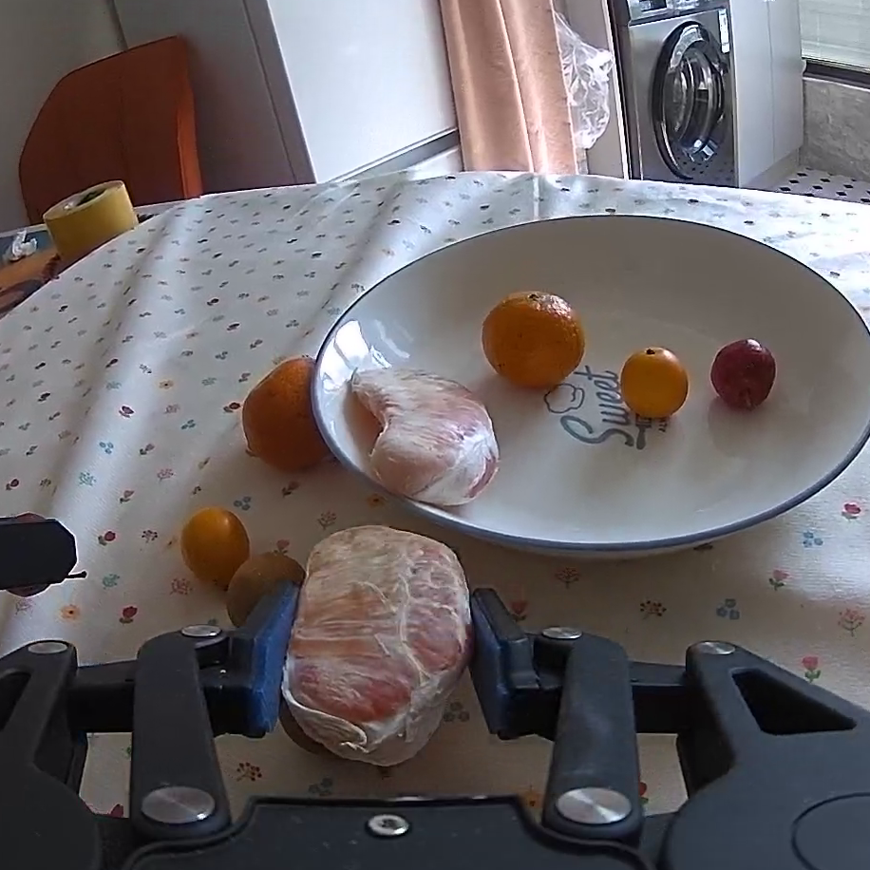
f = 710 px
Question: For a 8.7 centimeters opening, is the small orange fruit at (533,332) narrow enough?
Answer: yep

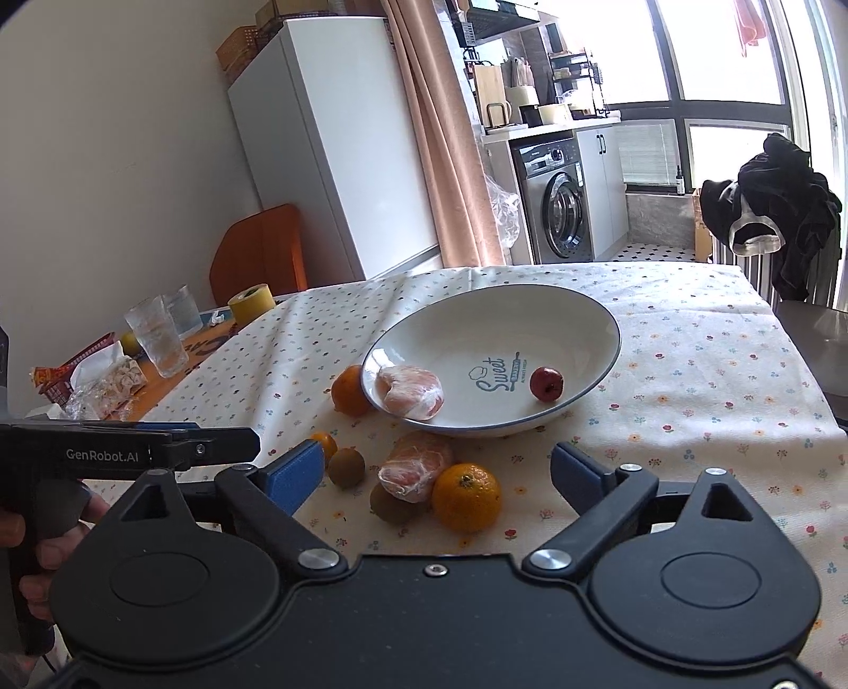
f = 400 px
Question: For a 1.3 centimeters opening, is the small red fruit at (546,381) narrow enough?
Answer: nope

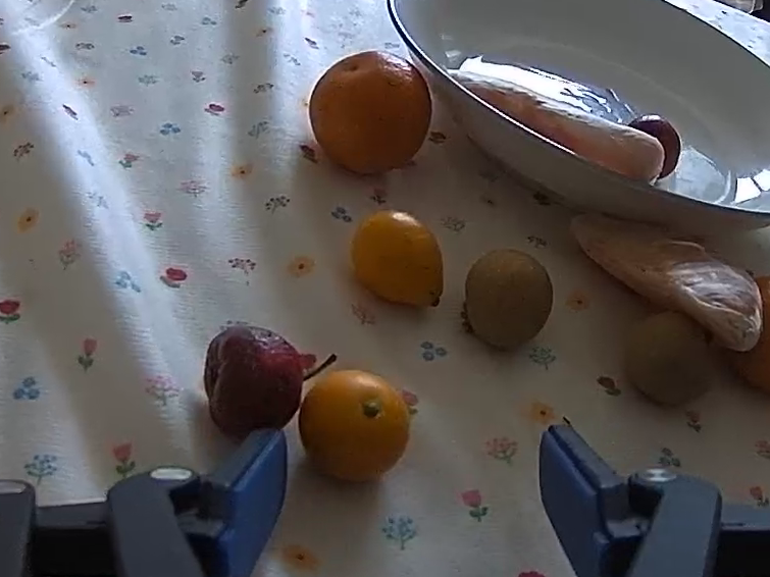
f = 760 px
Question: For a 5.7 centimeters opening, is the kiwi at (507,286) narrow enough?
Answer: yep

